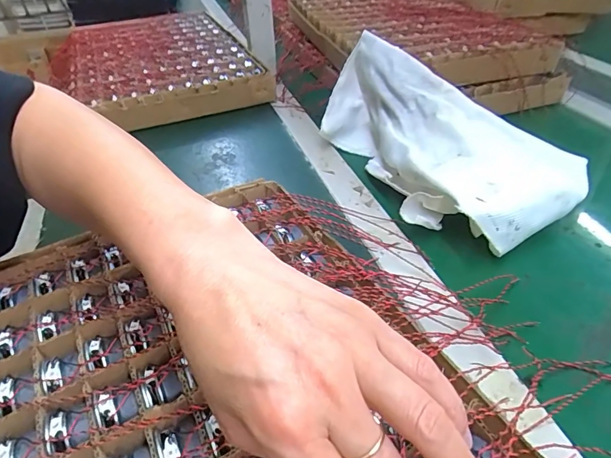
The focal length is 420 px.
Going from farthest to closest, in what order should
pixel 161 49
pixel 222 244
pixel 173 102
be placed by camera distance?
pixel 161 49 → pixel 173 102 → pixel 222 244

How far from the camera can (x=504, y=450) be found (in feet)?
0.681

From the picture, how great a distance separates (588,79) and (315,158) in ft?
1.360

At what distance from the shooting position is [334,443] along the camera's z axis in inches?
6.04

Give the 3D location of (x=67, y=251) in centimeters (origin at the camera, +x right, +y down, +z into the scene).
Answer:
(-19.4, 1.8, 34.0)

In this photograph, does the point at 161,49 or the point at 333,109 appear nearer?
the point at 333,109

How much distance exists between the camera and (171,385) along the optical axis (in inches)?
9.84

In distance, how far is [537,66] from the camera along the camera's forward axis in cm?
55.7

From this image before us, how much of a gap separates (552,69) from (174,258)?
1.931 feet

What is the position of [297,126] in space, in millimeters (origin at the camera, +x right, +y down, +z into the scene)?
(-11, -148, 604)

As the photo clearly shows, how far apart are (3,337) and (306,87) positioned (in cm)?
53.8

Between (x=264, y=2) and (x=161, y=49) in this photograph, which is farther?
(x=161, y=49)

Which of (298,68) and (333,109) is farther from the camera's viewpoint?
(298,68)

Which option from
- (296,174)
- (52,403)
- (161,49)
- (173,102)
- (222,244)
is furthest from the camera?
(161,49)

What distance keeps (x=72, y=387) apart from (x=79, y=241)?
140 mm

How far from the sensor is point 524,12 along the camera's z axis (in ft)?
2.392

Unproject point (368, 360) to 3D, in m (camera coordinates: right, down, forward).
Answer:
(0.025, 0.052, 0.164)

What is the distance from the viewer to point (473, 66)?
539 mm

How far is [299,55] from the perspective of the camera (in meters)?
0.770

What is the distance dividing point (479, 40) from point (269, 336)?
552 mm

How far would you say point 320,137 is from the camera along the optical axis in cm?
54.3

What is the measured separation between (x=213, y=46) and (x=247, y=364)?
726mm

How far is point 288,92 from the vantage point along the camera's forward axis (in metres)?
0.683
